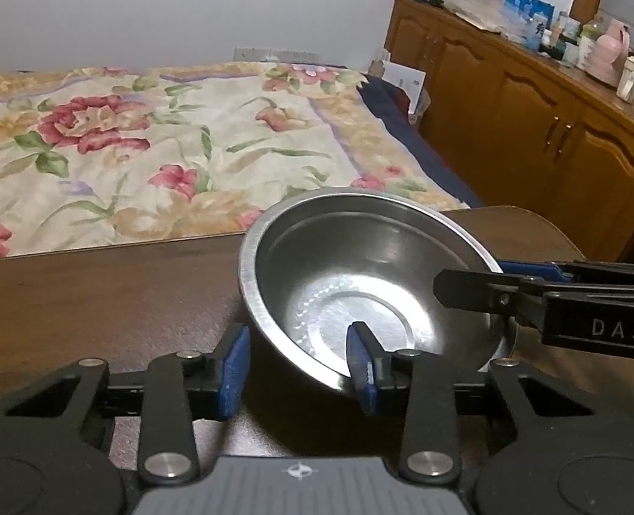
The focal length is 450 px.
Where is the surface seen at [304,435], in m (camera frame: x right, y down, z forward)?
(-0.005, 0.076, 0.180)

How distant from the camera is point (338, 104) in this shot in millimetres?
1142

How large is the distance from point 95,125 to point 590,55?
5.292 ft

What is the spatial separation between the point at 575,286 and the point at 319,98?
108.3cm

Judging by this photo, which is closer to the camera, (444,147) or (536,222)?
(536,222)

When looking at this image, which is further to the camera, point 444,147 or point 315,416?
point 444,147

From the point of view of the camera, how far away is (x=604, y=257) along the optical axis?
1.13 meters

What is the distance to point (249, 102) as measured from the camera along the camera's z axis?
105.4cm

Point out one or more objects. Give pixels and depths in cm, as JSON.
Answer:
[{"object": "bowl", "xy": [358, 289], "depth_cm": 22.6}, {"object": "bed", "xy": [107, 152], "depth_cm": 78.0}]

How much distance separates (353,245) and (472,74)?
1606 mm

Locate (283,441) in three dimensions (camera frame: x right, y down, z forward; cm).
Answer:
(-1.4, 7.7, 17.6)

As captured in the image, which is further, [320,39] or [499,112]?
[320,39]

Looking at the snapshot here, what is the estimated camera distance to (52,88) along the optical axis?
0.94 m

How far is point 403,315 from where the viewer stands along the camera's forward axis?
8.76 inches

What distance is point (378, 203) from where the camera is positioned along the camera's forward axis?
229mm

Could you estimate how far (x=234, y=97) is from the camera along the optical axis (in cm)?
106.0

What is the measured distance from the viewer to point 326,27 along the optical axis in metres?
1.92

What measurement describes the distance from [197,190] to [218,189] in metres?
0.04
